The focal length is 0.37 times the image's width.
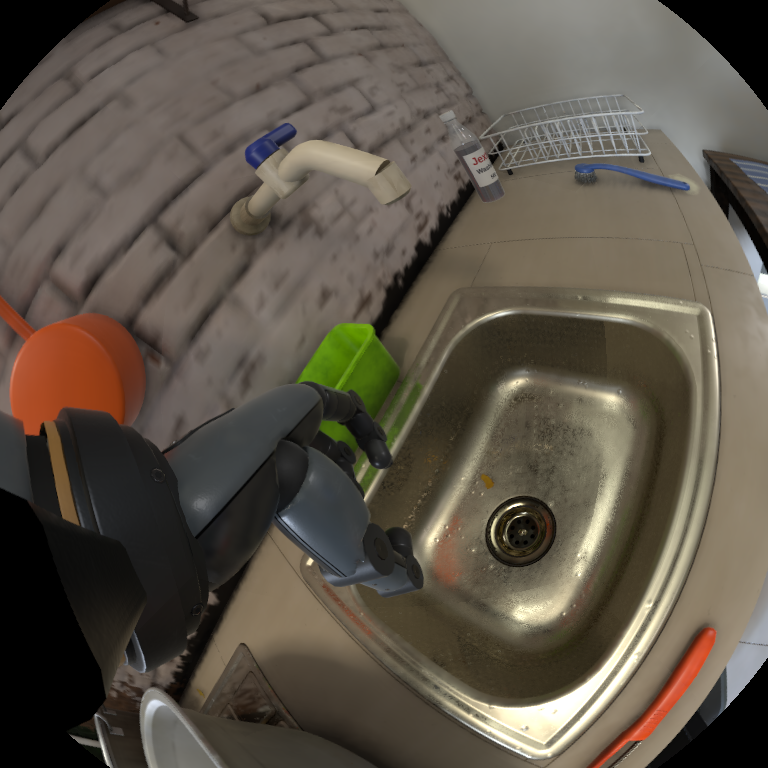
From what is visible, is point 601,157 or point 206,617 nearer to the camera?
point 206,617

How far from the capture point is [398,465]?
33.7cm

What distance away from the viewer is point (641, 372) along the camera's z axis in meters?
0.250

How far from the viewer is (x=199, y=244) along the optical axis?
27.0 centimetres

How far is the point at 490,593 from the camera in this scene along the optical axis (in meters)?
0.276

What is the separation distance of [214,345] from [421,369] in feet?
0.884

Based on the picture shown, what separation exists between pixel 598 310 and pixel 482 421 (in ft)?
0.773

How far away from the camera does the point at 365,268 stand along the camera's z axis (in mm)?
433

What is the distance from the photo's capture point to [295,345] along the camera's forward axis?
0.384 metres

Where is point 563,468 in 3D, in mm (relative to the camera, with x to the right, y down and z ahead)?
(237, 112, 312)

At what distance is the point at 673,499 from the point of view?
130 millimetres

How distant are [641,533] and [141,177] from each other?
2.213 ft

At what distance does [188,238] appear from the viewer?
25.5cm

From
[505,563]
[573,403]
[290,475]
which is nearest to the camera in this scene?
[290,475]

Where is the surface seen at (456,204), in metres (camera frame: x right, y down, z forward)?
(0.171, -0.423, 0.563)

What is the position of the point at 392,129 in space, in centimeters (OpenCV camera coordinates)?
(1.7, -50.1, 40.1)

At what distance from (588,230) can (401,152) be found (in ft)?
1.233

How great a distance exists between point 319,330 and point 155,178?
0.324m

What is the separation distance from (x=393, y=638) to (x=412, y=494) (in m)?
0.192

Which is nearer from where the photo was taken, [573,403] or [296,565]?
[296,565]

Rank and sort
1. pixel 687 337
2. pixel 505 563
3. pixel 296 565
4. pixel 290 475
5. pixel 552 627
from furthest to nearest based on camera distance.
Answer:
pixel 296 565, pixel 505 563, pixel 552 627, pixel 687 337, pixel 290 475

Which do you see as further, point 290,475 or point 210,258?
point 210,258

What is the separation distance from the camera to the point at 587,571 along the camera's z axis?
220 millimetres
